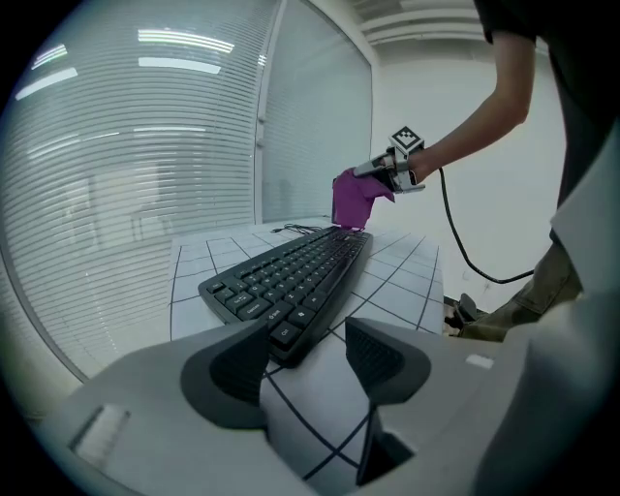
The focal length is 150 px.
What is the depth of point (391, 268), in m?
0.27
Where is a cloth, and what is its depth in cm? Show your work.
Location: (354, 194)
Edges: (334, 215), (376, 180)
Size in pixels = sqrt((376 - 334)**2 + (215 - 180)**2) = 55 px
Actual size ~ 15.4 cm
Depth = focal length * actual size / size in pixels = 150 * 15.4 / 55 = 42.0 cm
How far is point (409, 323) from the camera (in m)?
0.14
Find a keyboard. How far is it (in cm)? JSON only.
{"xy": [297, 285], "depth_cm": 16.7}
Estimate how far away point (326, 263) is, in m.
0.23
